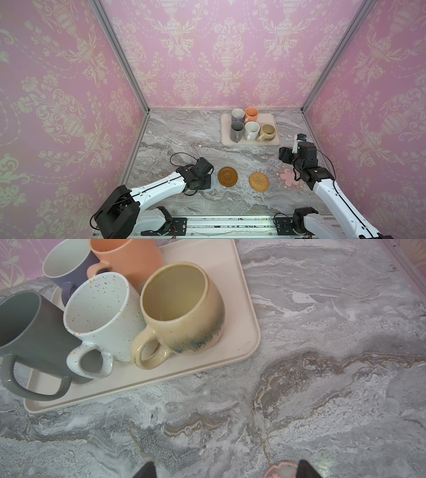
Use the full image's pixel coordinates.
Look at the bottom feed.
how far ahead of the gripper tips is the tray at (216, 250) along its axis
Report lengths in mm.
359
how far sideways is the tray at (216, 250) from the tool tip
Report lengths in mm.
11 left
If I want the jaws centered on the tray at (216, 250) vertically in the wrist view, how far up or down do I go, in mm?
93 up
